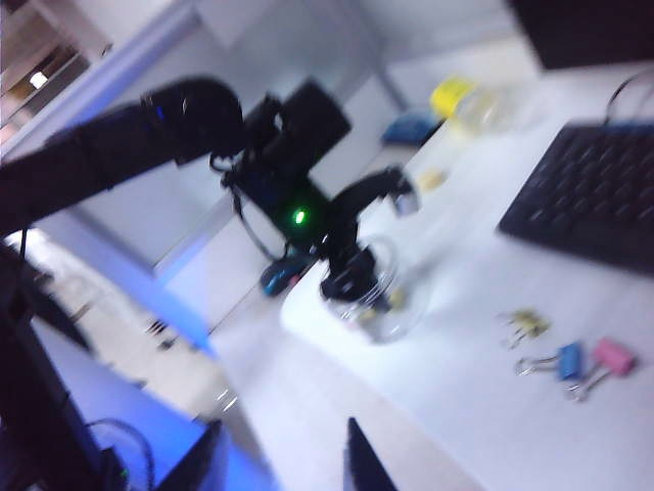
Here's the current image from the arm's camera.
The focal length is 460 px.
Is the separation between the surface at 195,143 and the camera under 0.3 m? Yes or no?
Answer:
no
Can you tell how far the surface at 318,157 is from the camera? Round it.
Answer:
0.41 m
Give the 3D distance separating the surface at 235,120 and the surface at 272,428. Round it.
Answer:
0.40 m
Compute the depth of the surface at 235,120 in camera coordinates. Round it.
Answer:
0.39 m
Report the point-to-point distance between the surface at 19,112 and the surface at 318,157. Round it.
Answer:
4.78 m
